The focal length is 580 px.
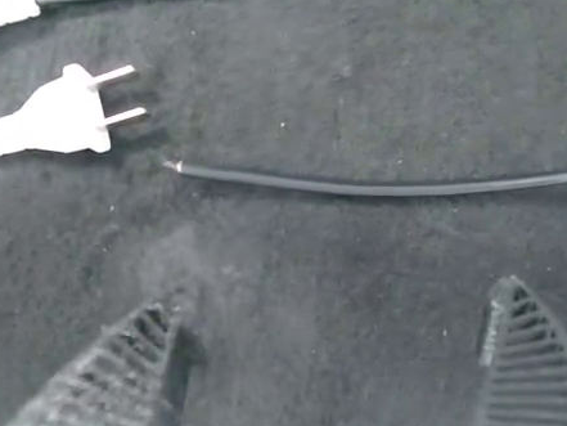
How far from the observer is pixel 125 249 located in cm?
16.8

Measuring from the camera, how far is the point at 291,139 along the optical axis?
0.17 m

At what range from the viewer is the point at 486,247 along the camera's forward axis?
6.31 inches

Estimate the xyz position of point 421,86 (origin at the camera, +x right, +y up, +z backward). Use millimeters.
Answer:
(39, 36, -167)

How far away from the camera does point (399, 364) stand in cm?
15.8

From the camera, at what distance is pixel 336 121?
167mm

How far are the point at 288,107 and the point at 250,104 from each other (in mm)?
11

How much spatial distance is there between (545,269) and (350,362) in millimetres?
57

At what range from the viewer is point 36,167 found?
172mm

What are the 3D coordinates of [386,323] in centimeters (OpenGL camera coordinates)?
(2.8, -3.0, -16.0)

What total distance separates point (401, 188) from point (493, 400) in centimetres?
7.8

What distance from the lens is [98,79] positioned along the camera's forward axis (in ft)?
0.56

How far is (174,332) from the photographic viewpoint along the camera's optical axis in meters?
0.11

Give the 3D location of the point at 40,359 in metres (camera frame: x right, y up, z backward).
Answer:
(-0.070, -0.042, -0.166)

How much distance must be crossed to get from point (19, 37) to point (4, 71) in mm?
11

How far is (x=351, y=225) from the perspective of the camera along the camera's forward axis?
164 mm

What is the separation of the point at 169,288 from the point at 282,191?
4.3cm

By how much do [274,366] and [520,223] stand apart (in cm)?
7.7
